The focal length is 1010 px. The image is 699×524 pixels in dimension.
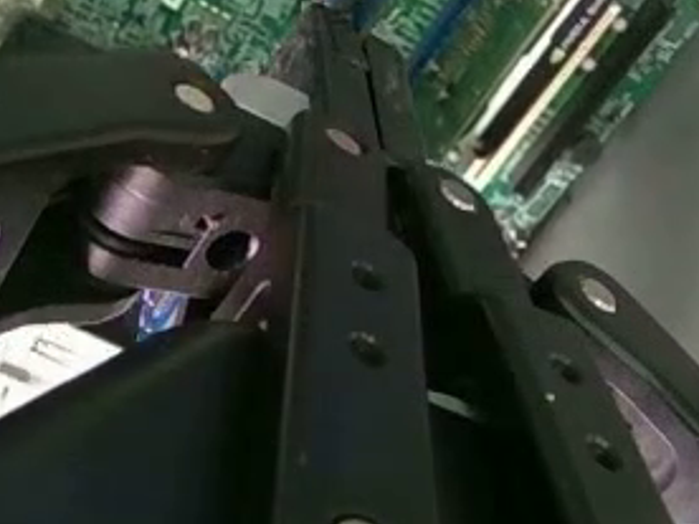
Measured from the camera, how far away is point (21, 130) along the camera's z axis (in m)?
0.093

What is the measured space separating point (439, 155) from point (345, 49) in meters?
0.165

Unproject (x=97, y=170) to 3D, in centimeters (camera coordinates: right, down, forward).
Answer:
(-2.7, -1.0, 10.5)

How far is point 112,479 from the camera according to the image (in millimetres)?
73

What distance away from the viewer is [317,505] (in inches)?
2.81

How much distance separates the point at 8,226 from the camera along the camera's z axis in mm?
98

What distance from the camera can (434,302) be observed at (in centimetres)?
11.5

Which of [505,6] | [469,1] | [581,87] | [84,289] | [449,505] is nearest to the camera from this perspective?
[449,505]

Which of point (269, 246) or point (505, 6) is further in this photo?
point (505, 6)

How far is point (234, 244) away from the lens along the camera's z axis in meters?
0.120

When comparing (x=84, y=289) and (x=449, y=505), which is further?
(x=84, y=289)

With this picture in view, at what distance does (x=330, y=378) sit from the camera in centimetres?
8.3

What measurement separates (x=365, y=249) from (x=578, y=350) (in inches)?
0.95

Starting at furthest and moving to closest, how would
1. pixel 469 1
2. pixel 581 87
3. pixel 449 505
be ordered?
pixel 581 87 > pixel 469 1 > pixel 449 505

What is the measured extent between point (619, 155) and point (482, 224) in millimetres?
274

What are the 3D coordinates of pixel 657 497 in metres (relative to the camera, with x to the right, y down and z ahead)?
(0.026, 0.020, 0.091)

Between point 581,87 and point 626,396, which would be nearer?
point 626,396

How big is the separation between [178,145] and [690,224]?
10.29 inches

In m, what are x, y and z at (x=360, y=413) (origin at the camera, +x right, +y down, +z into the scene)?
(0.001, 0.012, 0.082)

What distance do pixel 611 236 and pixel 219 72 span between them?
0.155 meters

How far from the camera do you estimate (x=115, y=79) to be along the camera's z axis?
109mm

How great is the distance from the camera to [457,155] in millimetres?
315
